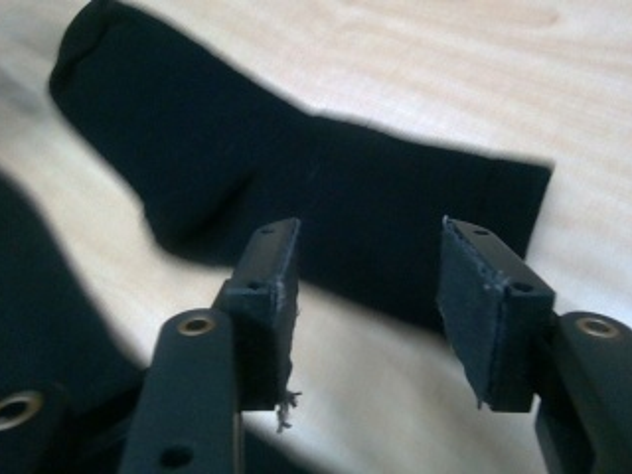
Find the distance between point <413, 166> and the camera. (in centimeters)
Point <413, 166> sits about 16.8 centimeters away.
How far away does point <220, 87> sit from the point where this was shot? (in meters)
I'd estimate 0.211 meters.
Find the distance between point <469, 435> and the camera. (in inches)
I'd estimate 5.0 inches.
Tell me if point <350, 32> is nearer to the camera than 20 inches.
yes
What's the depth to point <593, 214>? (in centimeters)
Looks like 14.7 centimeters.
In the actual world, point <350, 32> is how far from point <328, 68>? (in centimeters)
Roughly 2.5 centimeters in a straight line.
